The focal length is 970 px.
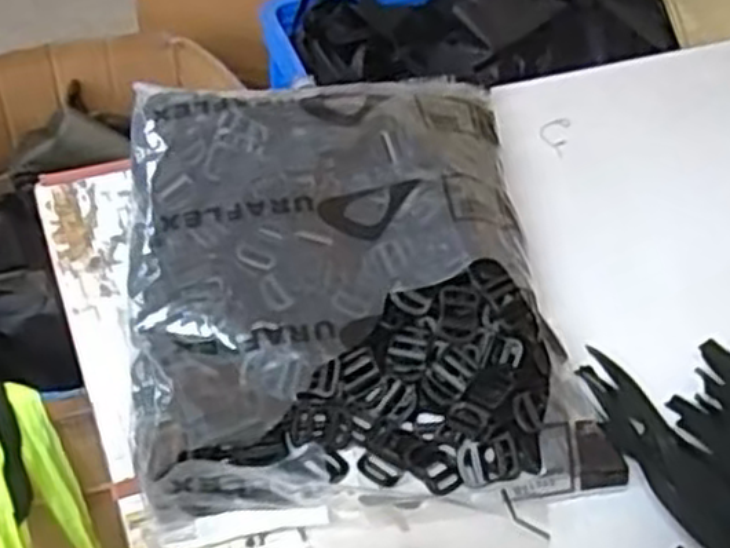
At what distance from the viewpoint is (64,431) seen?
2.996 ft

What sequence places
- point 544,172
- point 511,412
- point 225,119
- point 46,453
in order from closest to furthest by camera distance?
1. point 511,412
2. point 225,119
3. point 544,172
4. point 46,453

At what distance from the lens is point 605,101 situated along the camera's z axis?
2.671 ft

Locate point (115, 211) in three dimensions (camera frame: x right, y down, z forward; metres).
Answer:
(-0.175, -0.044, 0.693)

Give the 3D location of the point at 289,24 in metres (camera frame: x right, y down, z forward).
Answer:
(-0.083, -0.280, 1.108)

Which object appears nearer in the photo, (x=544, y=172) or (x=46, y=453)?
(x=544, y=172)

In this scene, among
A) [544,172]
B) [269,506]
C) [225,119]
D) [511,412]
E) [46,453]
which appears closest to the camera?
[269,506]

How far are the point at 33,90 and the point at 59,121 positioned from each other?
45 millimetres

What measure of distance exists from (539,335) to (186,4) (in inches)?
32.80

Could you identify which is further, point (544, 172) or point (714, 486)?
point (544, 172)

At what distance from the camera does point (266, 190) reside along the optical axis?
641 mm

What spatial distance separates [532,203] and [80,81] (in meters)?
0.718

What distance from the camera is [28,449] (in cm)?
89.6

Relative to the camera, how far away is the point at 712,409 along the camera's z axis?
58.4 cm

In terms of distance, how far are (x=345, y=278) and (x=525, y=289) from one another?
0.114 metres

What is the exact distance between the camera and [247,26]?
1.288 m

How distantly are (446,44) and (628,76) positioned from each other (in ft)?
1.052

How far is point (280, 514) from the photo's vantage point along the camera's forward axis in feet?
1.726

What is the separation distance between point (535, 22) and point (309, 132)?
506 mm

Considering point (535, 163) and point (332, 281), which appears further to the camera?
point (535, 163)

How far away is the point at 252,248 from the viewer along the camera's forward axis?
2.025 feet

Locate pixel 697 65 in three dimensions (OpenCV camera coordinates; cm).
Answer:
(29.5, -18.5, 85.3)

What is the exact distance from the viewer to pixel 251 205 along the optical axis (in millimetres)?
621
